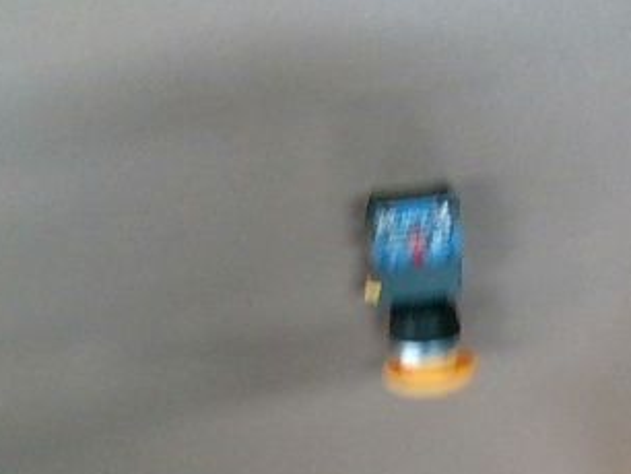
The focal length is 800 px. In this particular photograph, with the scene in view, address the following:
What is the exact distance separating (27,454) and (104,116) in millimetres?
161

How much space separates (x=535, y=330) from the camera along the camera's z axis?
13.15 inches

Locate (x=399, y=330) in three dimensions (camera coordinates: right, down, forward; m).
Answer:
(0.034, 0.038, 0.317)

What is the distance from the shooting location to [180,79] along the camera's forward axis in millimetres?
316

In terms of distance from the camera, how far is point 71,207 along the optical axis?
33.4 cm

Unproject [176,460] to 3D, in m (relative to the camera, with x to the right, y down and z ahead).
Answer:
(-0.063, 0.102, 0.365)

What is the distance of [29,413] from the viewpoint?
1.191 feet

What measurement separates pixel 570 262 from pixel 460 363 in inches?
2.45

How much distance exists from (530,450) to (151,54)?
233mm

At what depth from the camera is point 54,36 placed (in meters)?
0.315

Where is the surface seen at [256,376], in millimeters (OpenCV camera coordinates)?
(-25, 61, 350)

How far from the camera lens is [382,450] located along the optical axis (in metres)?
0.356

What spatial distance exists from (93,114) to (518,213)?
6.78 inches

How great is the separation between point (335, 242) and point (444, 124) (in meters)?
0.065

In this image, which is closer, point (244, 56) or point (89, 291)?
point (244, 56)

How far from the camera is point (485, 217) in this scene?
0.322m

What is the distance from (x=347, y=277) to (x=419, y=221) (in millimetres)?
45

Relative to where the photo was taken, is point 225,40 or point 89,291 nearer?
point 225,40

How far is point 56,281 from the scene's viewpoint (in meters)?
0.344

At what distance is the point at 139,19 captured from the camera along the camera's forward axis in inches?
12.23
